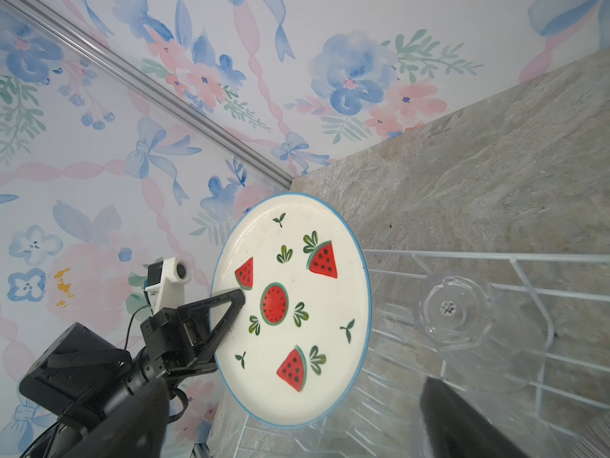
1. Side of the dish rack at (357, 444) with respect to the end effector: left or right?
Right.
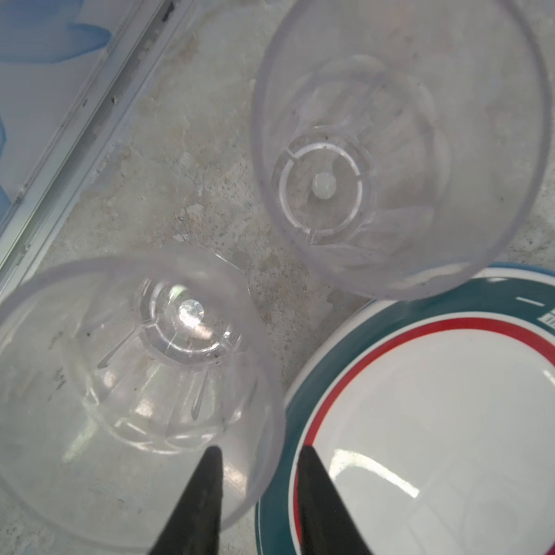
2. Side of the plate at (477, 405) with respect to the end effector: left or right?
Right.
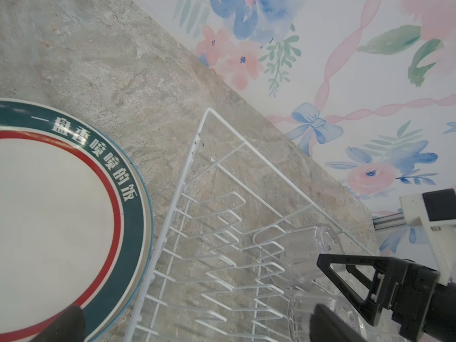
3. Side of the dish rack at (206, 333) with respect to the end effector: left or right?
Right.
